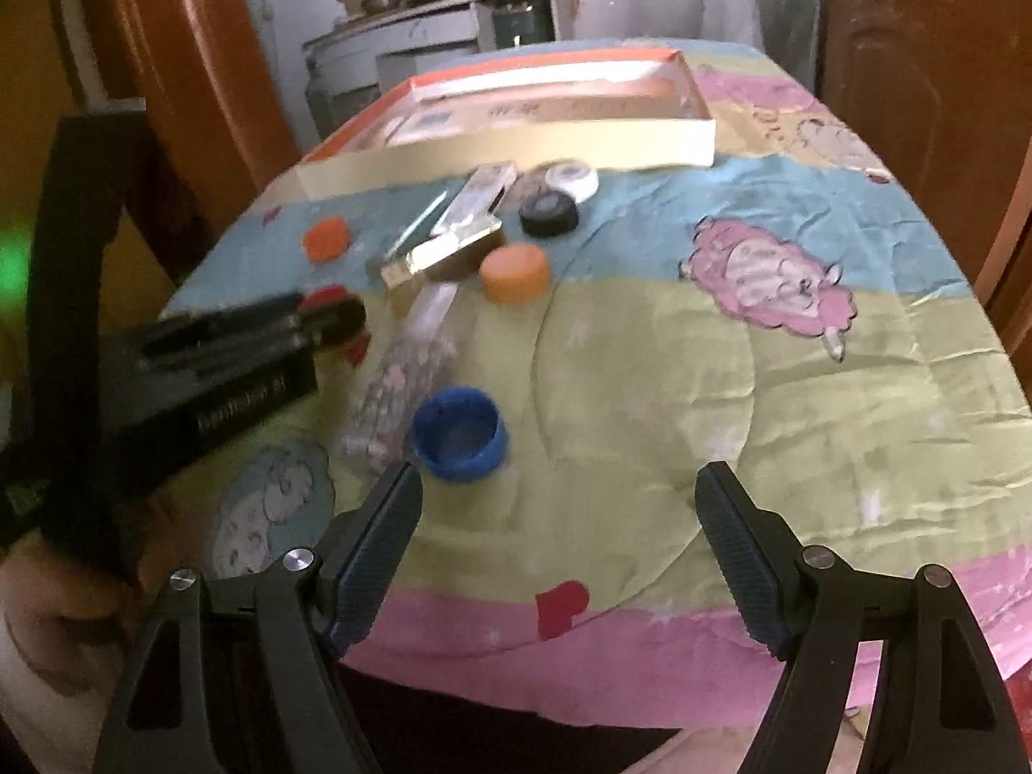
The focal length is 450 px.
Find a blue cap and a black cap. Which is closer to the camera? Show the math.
Blue cap: at (455, 433), depth ≈ 13.9 cm
Black cap: at (548, 212), depth ≈ 21.1 cm
Depths: 13.9 < 21.1
Closer to the camera: blue cap
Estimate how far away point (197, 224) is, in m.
0.28
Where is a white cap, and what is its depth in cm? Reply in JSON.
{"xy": [568, 176], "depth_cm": 23.2}
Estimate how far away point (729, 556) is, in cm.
8.6
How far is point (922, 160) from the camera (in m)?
0.48
